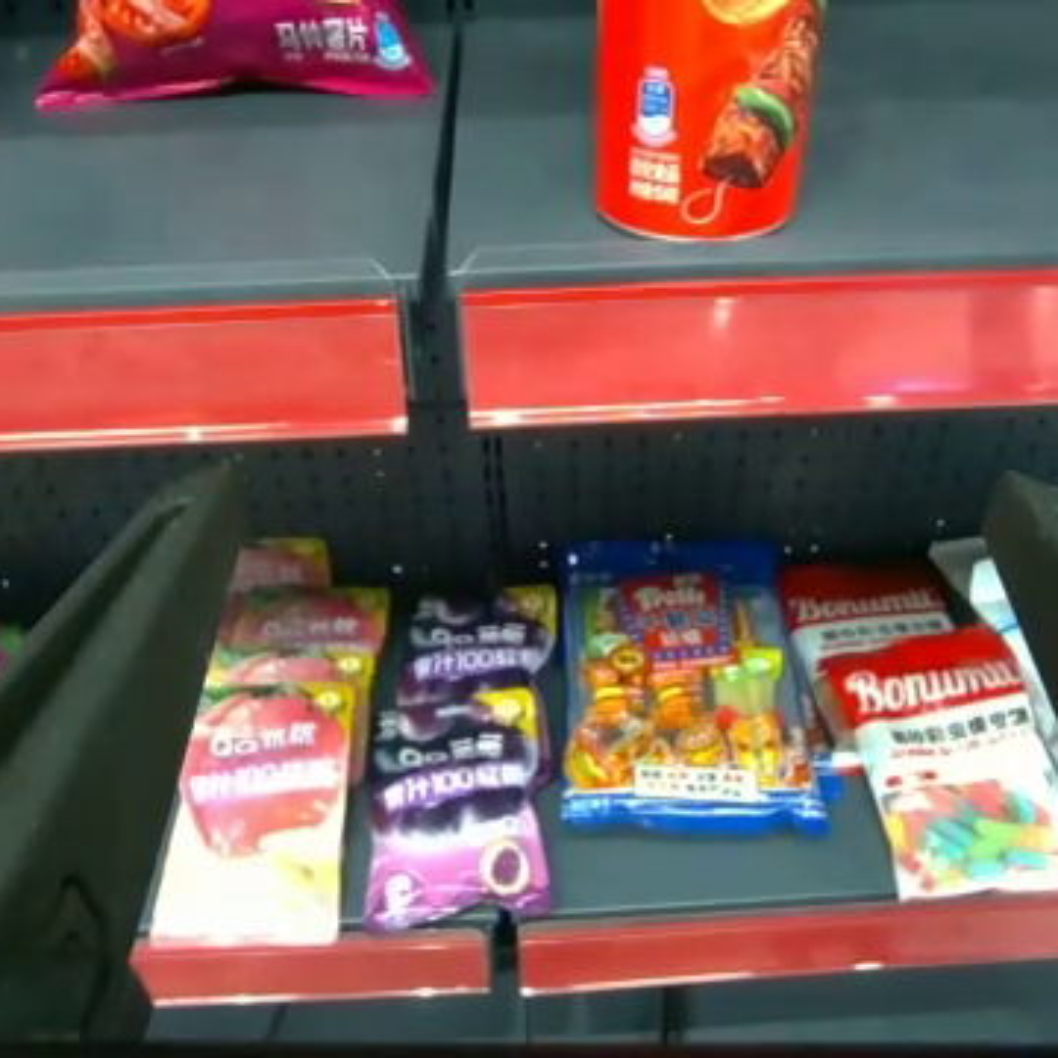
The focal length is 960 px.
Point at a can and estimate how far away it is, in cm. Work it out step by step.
Location: (703, 60)
Edge pixels: (599, 117), (810, 121)
Apparent size = sqrt((810 - 599)^2 + (121 - 117)^2) = 211 px
Real size ≈ 6.2 cm
Distance = focal length * real size / apparent size = 960 * 6.2 / 211 = 28.2 cm
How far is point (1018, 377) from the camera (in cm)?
28.5
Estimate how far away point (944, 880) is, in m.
0.57
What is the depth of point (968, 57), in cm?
42.1
